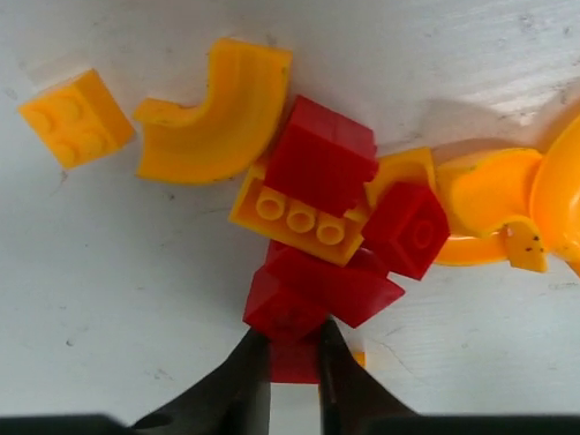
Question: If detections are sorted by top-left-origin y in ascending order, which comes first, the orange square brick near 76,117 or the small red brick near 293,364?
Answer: The orange square brick.

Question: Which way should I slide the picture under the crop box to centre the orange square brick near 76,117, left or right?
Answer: Right.

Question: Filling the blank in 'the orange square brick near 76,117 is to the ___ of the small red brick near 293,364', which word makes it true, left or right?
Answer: Left.

